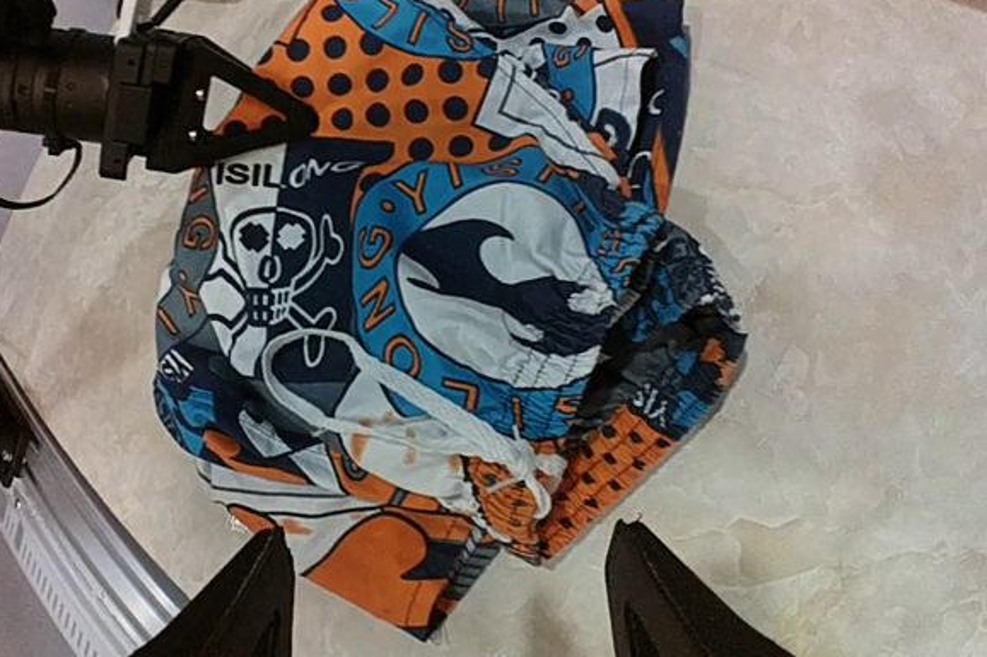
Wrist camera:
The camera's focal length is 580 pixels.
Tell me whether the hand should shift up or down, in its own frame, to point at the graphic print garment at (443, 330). down
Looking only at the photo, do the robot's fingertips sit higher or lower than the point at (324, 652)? higher
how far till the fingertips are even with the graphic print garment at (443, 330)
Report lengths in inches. 5.0 in
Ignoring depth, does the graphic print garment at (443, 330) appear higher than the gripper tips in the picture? yes
